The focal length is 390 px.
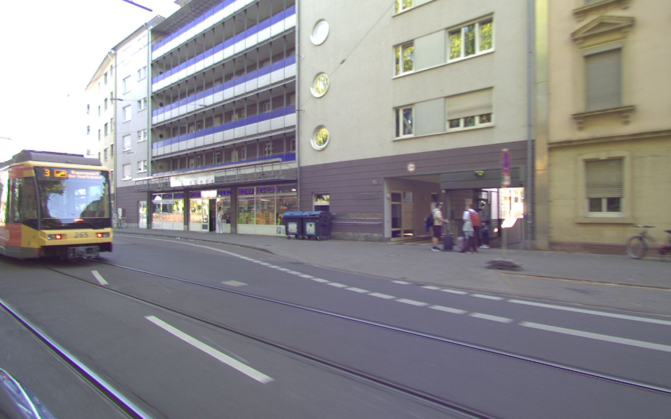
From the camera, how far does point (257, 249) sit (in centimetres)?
1632

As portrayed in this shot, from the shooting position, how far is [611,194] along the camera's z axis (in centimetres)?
1229

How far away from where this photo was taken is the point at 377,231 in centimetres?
1800

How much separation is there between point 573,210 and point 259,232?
16.9 metres

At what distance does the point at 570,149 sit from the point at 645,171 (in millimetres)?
2141

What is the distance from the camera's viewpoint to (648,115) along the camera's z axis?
11.5m

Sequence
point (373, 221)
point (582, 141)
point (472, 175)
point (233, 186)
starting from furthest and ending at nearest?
point (233, 186), point (373, 221), point (472, 175), point (582, 141)

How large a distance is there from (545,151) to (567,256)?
3786mm

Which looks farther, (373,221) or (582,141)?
(373,221)

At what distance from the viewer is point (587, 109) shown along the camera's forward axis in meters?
12.7

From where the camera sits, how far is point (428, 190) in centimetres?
2102

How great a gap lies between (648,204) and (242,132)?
77.8ft

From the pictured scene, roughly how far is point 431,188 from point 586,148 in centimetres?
915

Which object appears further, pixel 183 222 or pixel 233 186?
pixel 183 222

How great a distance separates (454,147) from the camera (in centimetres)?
1550

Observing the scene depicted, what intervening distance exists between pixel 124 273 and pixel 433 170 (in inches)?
463

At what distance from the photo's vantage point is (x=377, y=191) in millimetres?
18019

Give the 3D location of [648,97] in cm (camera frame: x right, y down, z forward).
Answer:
(935, -326, 1156)

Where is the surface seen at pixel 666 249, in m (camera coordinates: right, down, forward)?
(9.02, 1.05, 10.59)

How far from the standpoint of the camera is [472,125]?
15102 mm

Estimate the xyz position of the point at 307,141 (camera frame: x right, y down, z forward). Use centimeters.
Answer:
(-154, -359, 2109)

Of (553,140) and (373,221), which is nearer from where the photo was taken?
(553,140)

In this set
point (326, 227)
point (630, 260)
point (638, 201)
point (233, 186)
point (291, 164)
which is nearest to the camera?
point (630, 260)
